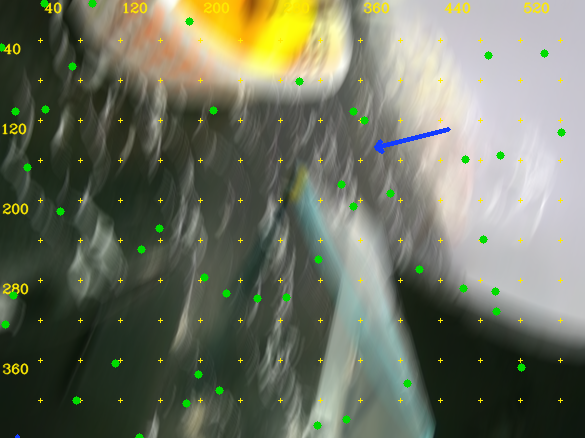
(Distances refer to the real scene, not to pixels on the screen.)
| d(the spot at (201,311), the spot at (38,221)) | 115 millimeters |
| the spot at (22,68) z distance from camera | 191 millimeters |
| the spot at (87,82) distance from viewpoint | 218 millimeters |
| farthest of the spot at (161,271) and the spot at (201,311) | the spot at (201,311) |
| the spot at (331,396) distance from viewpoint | 354 millimeters |
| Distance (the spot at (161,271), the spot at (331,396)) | 292 millimeters |
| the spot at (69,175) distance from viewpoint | 199 millimeters |
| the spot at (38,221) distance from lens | 183 millimeters |
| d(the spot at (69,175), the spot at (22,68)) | 60 millimeters |
